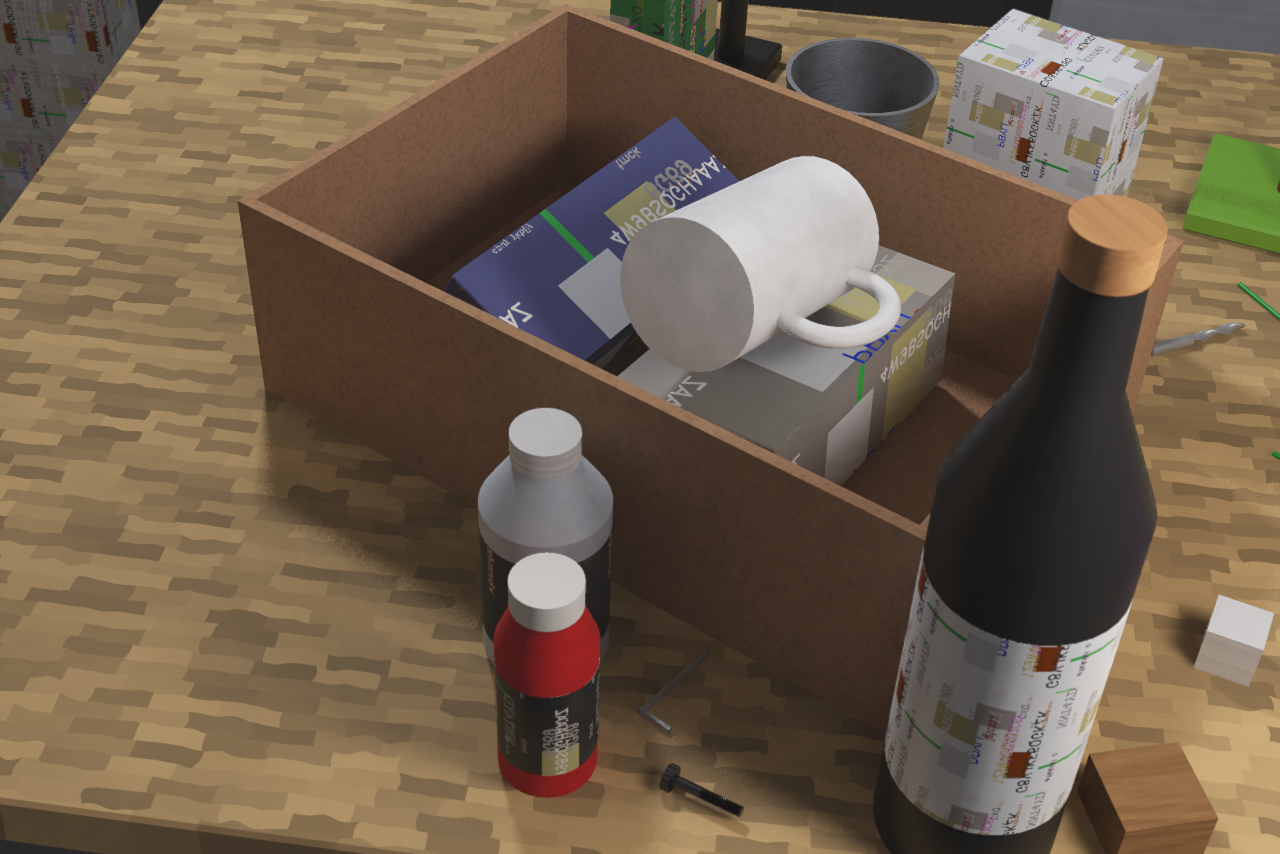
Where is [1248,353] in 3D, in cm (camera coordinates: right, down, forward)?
(34.2, -4.1, 96.7)

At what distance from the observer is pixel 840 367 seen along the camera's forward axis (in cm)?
82.5

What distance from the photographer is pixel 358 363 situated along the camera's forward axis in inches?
33.42

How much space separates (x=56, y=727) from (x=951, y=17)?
5.159ft

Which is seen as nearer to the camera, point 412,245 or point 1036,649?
point 1036,649

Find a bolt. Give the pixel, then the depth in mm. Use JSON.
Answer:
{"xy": [696, 790], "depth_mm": 720}

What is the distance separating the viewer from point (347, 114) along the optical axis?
44.33 inches

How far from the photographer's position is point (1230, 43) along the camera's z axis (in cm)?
250.0

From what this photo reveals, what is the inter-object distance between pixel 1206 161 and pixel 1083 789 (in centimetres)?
51.4

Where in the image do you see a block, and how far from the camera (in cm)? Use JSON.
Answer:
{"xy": [1146, 801], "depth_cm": 70.1}

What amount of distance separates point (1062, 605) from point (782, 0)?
2684 millimetres

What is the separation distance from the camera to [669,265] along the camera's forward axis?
76.9cm

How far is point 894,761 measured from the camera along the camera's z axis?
26.89 inches

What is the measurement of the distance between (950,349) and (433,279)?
29.6 centimetres

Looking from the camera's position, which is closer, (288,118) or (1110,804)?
(1110,804)

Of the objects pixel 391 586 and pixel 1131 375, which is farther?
pixel 1131 375

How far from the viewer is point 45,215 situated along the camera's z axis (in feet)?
3.377

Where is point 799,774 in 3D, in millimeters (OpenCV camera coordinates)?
(68, 149, 737)

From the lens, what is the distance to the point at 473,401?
80.8cm
